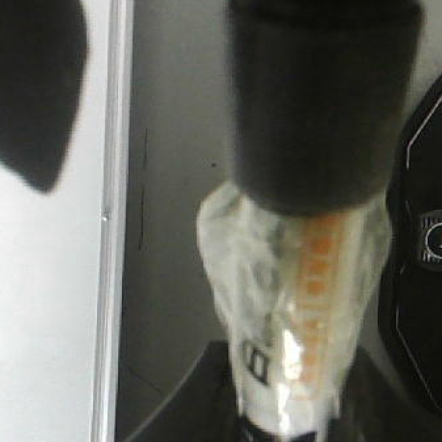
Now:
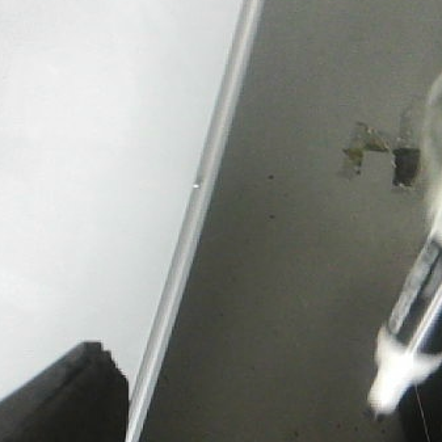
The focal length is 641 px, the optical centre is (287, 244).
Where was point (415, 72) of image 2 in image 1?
hidden
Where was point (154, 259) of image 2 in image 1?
[78, 305]
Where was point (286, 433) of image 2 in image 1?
hidden
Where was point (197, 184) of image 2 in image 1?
[105, 216]
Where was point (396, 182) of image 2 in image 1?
hidden
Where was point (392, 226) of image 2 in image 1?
hidden
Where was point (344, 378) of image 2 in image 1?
hidden
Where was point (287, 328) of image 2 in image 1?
hidden
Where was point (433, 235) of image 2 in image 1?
moved
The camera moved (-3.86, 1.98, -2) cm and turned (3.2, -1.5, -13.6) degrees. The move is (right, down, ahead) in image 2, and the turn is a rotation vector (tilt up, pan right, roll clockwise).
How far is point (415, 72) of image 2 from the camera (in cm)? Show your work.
Same point in image 1: hidden, so can't triangulate
Estimated depth: about 108.5 cm
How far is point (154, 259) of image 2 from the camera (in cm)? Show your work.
Same point in image 1: (78, 305)
Lens distortion: small
Corrected for the turn = (78, 305) rotated by (-3.2, 1.5, 13.6) degrees = (83, 291)
Parallax in x = 83 - 154 = -71 px
Pixels from centre = 83 - 287 = -204 px
Depth = (focal length * move right - pixels from centre * move ahead) / parallax = (641 * (-3.86) - (-204) * (-2)) / (-71) = (-2474.26 - 408) / (-71) = -2882.26 / (-71) = 40.6 cm
